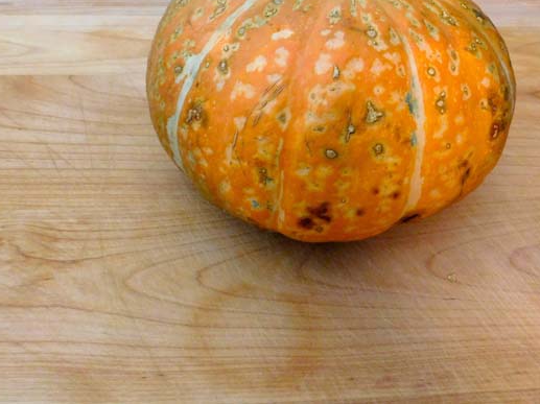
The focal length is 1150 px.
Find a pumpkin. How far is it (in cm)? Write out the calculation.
Pixel: (329, 91)
Edge pixels: (147, 66), (511, 116)
Size in pixels = √((511 - 147)² + (116 - 66)²) = 367 px
Physical size ≈ 19.9 cm
Depth = focal length × physical size / size in pixels = 1150 × 19.9 / 367 = 62.4 cm
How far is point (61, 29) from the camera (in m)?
0.849
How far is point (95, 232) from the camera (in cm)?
67.5
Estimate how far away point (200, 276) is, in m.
0.653
